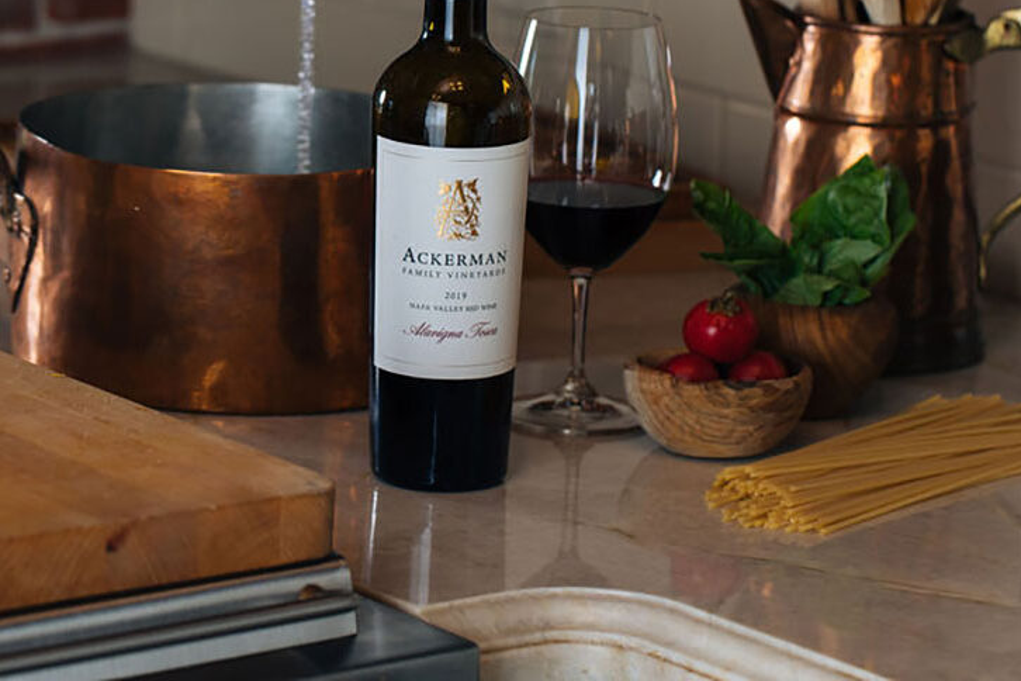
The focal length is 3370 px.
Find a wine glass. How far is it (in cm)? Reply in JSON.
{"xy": [594, 172], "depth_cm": 174.3}
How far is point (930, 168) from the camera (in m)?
1.941
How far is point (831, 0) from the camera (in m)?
1.945
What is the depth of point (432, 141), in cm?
163.0
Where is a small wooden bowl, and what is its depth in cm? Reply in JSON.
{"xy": [715, 408], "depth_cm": 171.4}
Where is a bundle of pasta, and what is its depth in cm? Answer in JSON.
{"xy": [900, 463], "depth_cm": 172.5}
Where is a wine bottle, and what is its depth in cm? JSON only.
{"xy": [449, 211], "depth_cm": 162.9}
